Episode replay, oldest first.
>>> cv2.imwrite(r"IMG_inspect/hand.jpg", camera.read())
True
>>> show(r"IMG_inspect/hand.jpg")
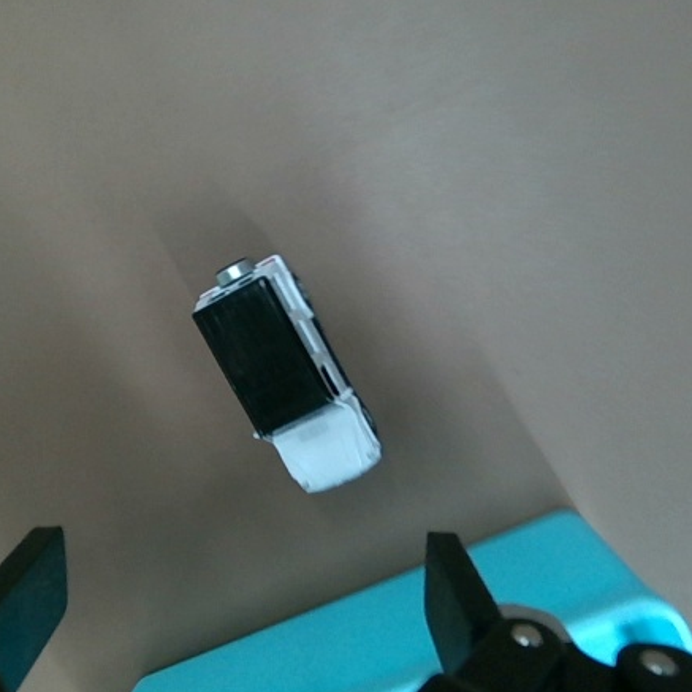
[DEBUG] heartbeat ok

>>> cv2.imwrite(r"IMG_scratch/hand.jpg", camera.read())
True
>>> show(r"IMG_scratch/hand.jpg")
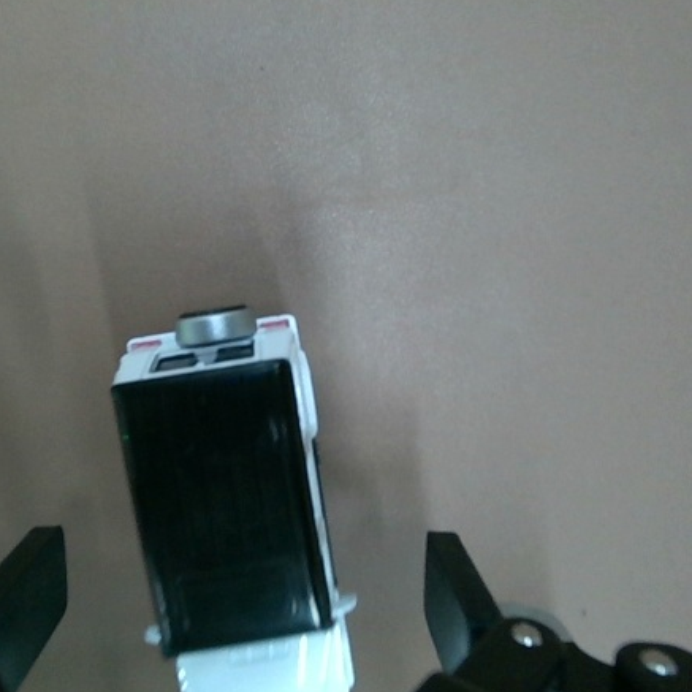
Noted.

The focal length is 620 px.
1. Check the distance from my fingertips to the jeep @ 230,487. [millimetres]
35
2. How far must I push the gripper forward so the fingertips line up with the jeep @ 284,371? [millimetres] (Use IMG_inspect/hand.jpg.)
130
